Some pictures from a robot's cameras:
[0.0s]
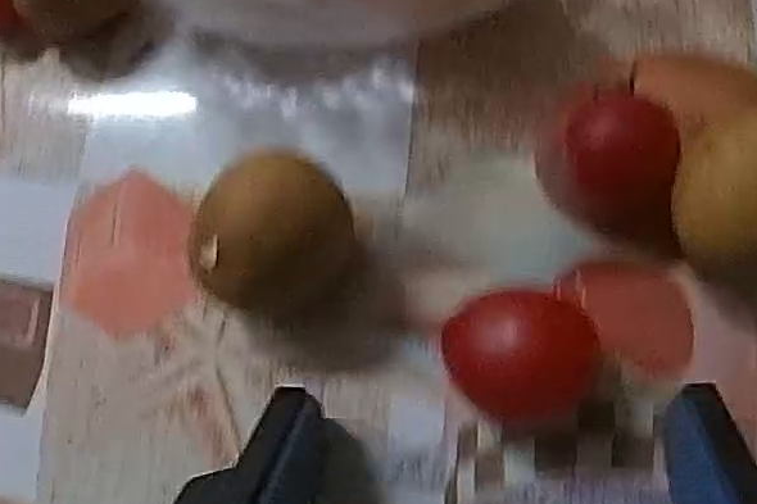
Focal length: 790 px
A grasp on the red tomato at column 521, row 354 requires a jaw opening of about 1 inch.
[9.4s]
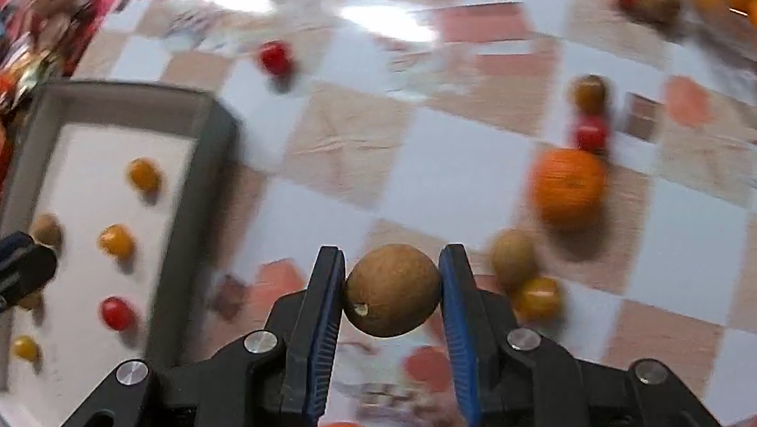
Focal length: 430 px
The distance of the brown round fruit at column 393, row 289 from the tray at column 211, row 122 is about 7 inches.
